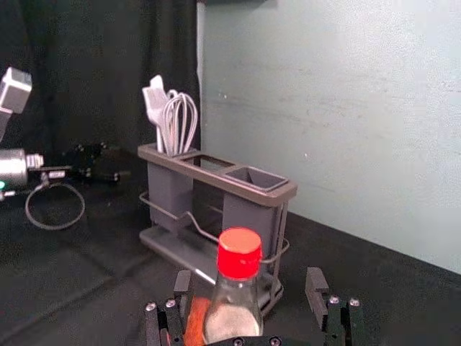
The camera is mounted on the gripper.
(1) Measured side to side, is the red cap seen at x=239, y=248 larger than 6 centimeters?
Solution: no
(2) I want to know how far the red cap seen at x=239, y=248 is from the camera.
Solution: 18.0 centimeters
